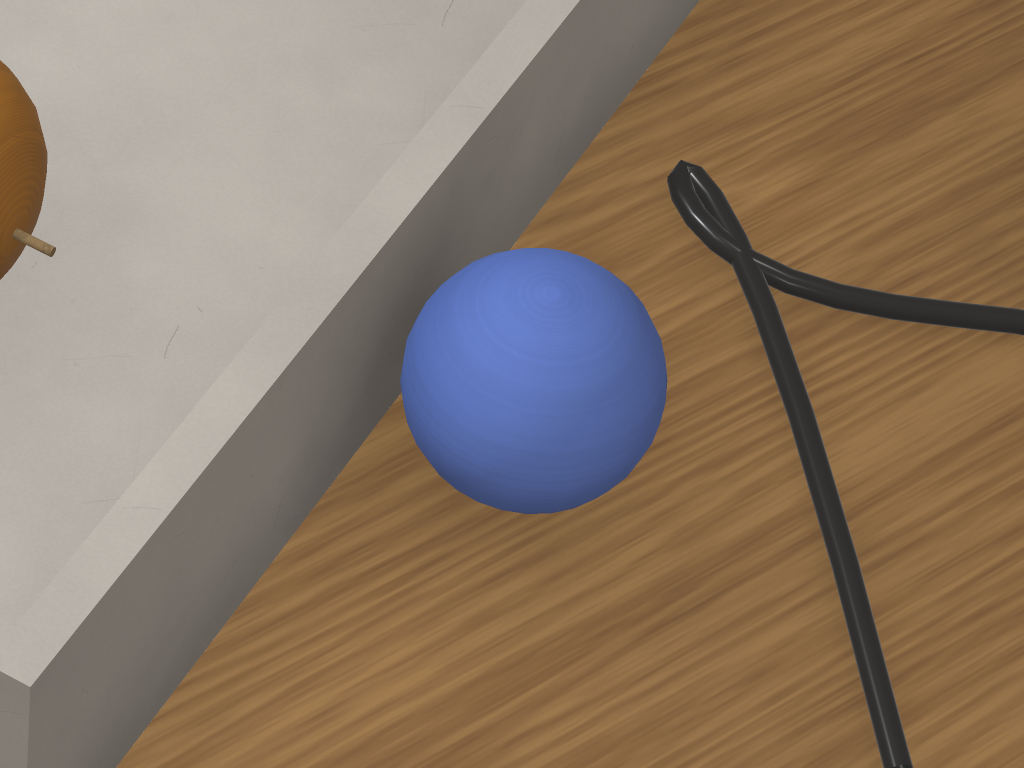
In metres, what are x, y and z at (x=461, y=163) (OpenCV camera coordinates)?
(-0.011, -0.050, 0.752)

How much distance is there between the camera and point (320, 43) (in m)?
0.864

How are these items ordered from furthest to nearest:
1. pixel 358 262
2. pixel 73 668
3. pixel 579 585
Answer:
pixel 579 585 > pixel 358 262 > pixel 73 668

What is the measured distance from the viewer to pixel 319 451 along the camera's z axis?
75.2 cm

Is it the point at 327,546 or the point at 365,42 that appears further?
the point at 365,42

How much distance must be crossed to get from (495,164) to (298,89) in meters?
0.092

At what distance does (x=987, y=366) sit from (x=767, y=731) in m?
0.130

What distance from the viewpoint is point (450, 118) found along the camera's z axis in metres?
0.752

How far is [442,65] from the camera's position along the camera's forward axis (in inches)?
34.06

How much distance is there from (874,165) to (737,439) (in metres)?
0.105

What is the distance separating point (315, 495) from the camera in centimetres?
76.7

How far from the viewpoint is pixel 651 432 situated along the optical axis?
29.69 inches

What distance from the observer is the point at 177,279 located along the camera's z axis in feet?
2.643

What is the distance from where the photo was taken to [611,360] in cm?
73.8

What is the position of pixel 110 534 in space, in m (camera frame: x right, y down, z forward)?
(-0.080, 0.030, 0.664)

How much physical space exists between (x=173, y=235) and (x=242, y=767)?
153mm

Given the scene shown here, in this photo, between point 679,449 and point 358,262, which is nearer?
point 358,262
